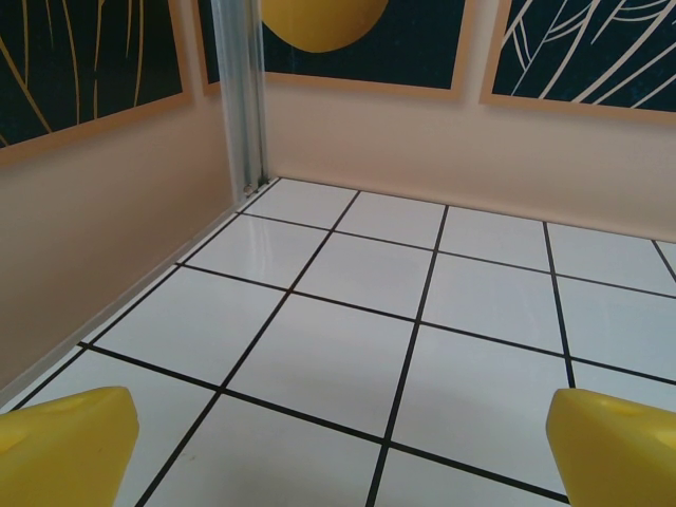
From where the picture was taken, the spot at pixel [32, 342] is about 29 centimetres away.
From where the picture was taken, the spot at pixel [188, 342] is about 28 centimetres away.
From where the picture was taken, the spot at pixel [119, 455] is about 9 centimetres away.
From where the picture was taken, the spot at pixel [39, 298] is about 29 centimetres away.
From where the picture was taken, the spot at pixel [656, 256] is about 38 centimetres away.
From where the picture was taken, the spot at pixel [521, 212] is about 47 centimetres away.
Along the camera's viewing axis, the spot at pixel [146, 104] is 37 centimetres out.
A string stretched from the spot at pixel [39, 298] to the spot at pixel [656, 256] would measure 51 centimetres.
